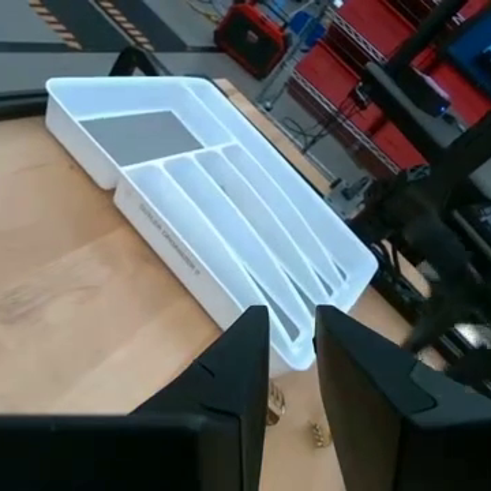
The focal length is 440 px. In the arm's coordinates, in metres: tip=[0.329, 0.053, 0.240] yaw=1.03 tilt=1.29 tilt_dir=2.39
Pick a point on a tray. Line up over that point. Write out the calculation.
Tray: pixel (220, 205)
Where the gripper would land: below the image
Error right in the image ≈ 0.082 m
Error up in the image ≈ 0.350 m
Image right, in the arm's axes = (cos(yaw), sin(yaw)) = (cos(1.03), sin(1.03)) = (0.515, 0.857)
Image up, in the arm's axes = (-sin(yaw), cos(yaw)) = (-0.857, 0.515)
Move = error right · image right + error up · image up = 0.082 · (0.515, 0.857) + 0.350 · (-0.857, 0.515) = (-0.258, 0.251) m
Target = tip + move = (0.329, 0.053) + (-0.258, 0.251) = (0.071, 0.304) m
Distance to move = √((-0.258)² + 0.251²) = 0.360 m
Lined up before the move (within 0.02 m)? 0.360 ≥ 0.02, so no
